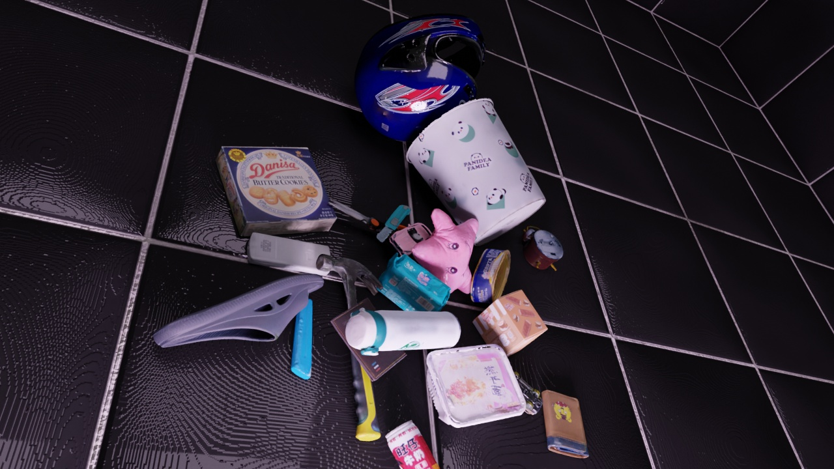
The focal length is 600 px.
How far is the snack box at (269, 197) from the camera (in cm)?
112.9
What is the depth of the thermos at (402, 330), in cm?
99.5
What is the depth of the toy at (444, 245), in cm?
117.1
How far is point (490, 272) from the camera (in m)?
1.212
